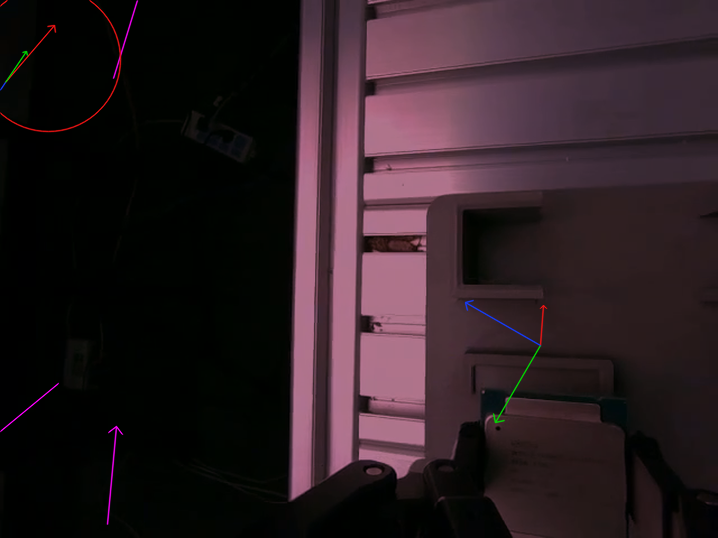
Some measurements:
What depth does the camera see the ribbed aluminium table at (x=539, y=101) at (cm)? Approx. 18.1 cm.
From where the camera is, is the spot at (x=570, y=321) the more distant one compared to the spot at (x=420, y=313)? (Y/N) N.
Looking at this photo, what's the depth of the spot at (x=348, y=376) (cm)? Approx. 19.4 cm.
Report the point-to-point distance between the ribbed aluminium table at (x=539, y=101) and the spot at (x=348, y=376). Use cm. Approx. 14.0 cm.
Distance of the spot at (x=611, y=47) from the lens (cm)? Approx. 17.4 cm.
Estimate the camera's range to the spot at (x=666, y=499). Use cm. Approx. 12.3 cm.
